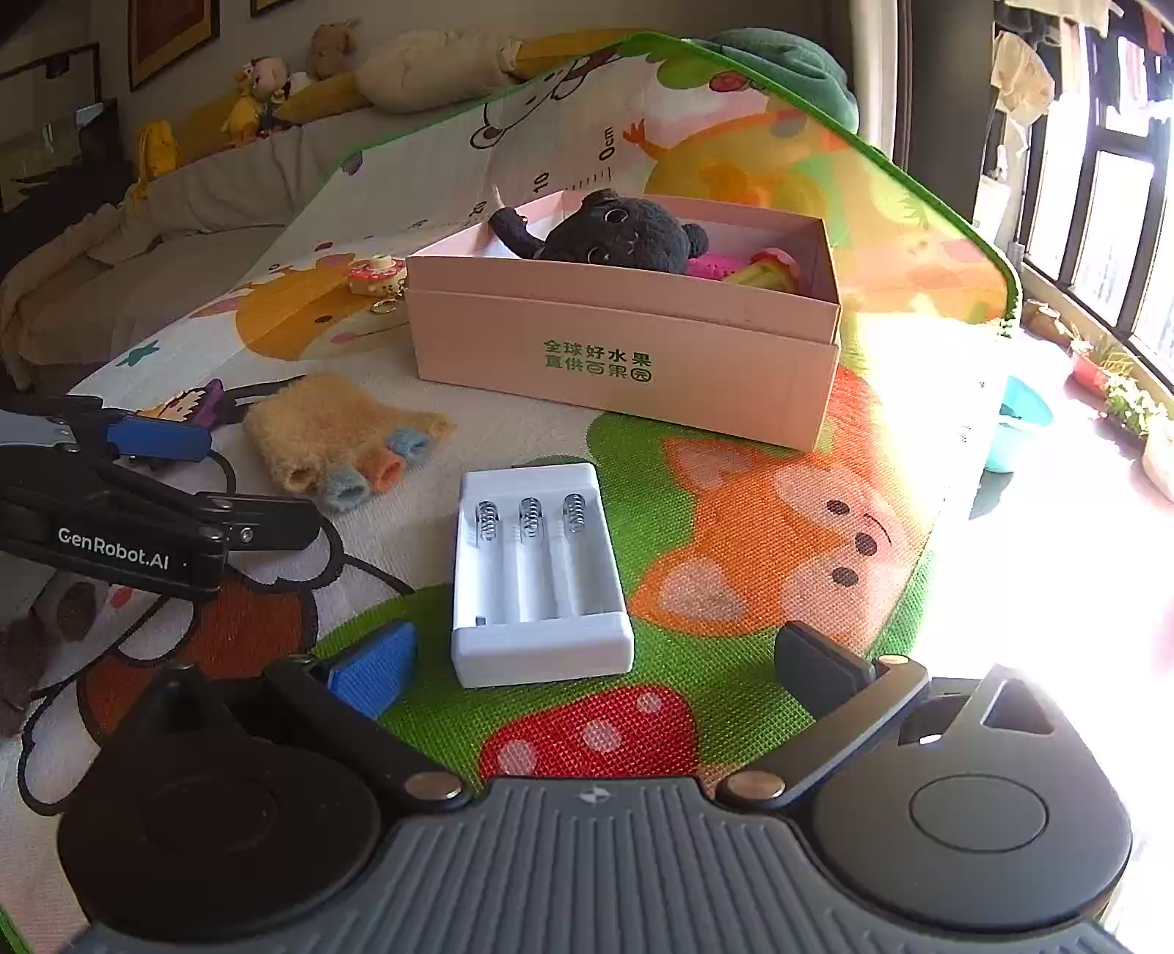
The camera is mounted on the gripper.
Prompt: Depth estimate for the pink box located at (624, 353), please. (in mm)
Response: 225 mm

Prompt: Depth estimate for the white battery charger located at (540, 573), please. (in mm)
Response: 167 mm

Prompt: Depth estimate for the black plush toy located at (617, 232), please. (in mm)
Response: 215 mm

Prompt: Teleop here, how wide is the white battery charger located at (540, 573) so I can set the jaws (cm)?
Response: 5 cm

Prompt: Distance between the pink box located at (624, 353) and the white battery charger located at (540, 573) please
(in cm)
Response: 11 cm

